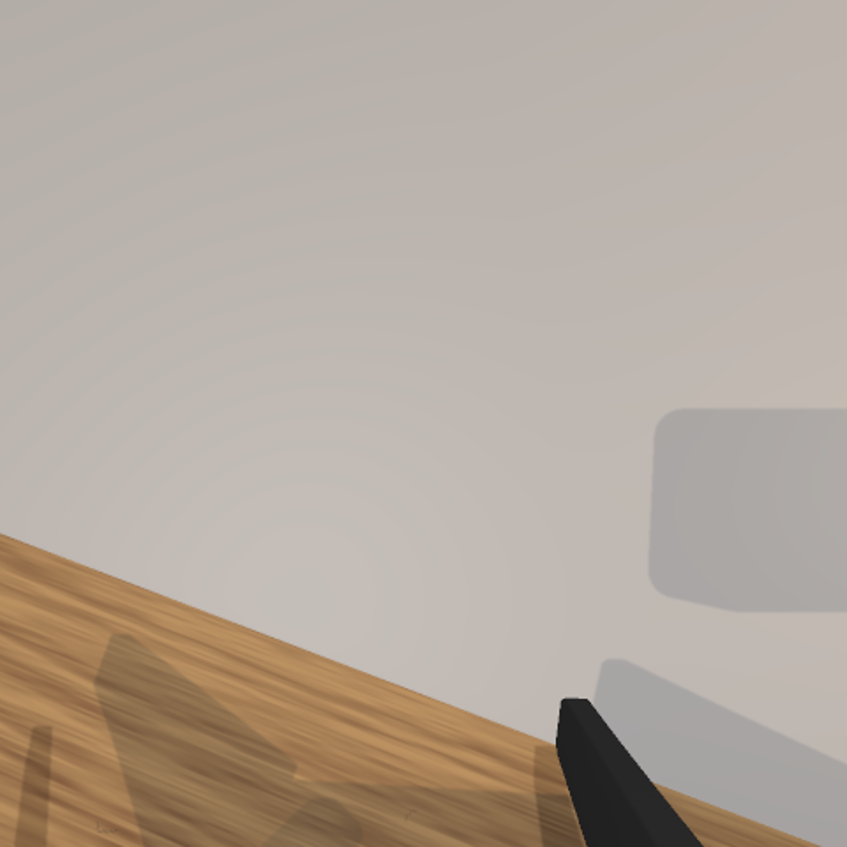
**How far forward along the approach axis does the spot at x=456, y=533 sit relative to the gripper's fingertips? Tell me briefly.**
Approximately 0.054 metres.

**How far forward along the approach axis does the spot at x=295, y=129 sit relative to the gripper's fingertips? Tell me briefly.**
Approximately 0.121 metres.

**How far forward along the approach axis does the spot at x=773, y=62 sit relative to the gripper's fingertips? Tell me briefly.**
Approximately 0.133 metres.

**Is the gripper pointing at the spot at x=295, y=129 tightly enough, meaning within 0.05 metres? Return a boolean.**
False

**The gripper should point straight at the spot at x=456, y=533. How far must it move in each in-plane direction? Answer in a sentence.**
That's 0.040 metres to the right and 0.011 metres up.

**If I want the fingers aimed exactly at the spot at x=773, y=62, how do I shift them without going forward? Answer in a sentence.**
I'd say 0.137 metres to the right and 0.125 metres up.

